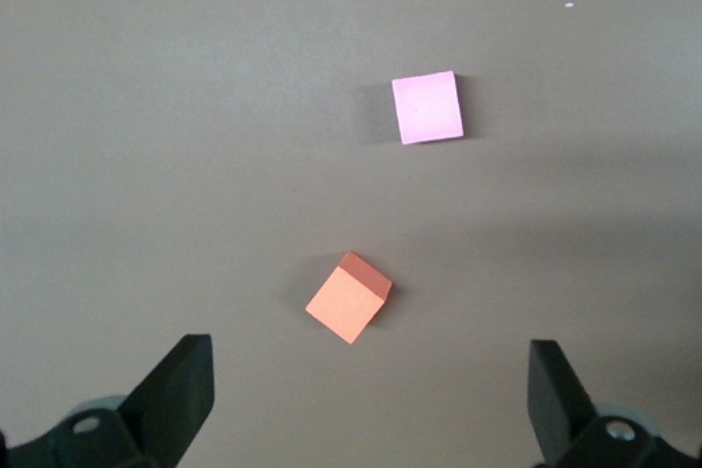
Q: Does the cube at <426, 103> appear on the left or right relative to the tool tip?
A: right
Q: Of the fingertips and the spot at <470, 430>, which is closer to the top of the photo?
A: the fingertips
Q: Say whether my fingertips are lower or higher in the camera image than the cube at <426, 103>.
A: lower
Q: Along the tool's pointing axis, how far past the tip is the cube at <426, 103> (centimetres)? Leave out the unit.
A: 36.1
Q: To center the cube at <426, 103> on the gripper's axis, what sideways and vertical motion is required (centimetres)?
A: right: 3.0 and up: 8.9
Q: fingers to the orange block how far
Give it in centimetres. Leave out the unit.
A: 38.7
